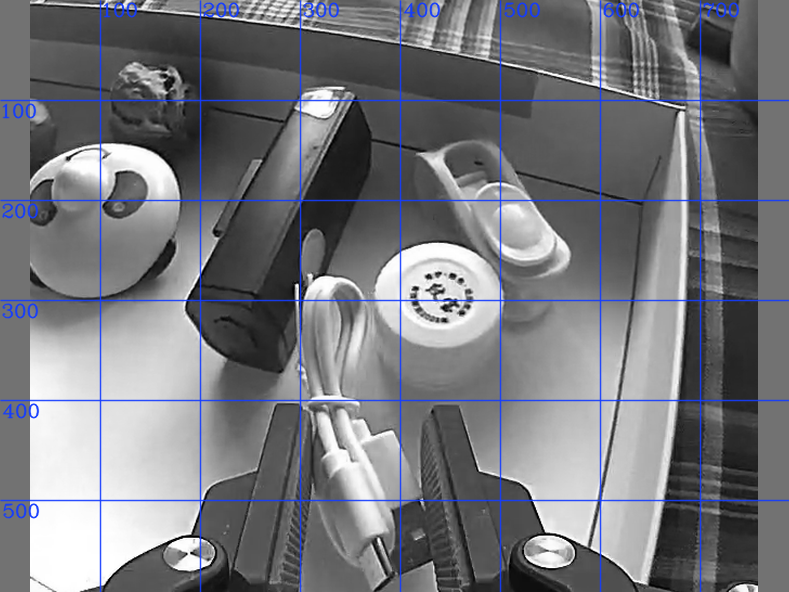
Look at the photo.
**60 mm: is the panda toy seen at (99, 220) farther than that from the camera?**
yes

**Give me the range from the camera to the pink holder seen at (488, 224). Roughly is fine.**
143 mm

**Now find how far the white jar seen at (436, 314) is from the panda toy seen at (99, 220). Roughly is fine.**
84 mm

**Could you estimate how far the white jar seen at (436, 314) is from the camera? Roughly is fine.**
134 mm

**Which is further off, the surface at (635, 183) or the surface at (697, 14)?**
the surface at (697, 14)

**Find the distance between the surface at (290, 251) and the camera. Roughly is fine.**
137 mm

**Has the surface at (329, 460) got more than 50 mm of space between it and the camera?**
yes

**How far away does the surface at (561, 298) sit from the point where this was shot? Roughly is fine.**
158 mm

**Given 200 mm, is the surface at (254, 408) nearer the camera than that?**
yes

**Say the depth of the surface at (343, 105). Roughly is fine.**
155 mm

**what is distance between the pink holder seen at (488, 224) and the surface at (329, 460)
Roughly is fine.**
61 mm

